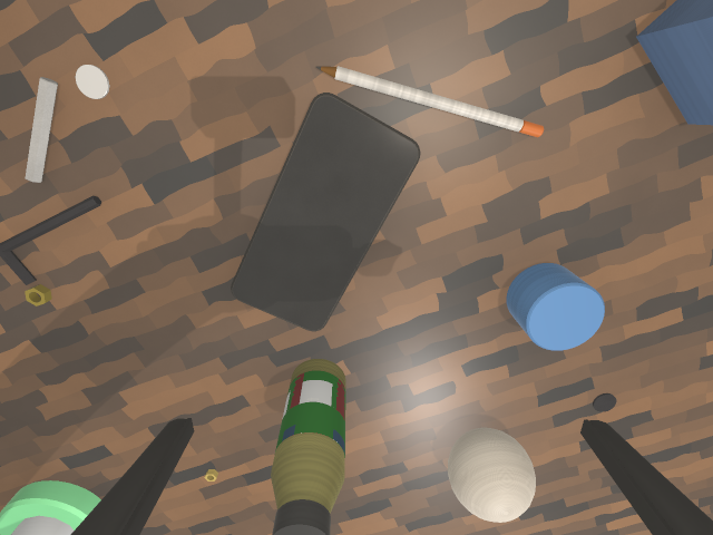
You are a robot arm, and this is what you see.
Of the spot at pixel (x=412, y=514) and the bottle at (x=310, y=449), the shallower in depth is the bottle at (x=310, y=449).
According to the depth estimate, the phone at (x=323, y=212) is 25 cm from the camera.
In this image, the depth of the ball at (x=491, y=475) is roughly 28 cm.
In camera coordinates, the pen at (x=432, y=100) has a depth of 22 cm.
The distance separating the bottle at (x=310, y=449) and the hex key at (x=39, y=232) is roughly 23 cm.
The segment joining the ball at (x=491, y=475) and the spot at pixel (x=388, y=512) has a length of 15 cm.
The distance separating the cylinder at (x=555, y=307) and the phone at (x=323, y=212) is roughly 16 cm.
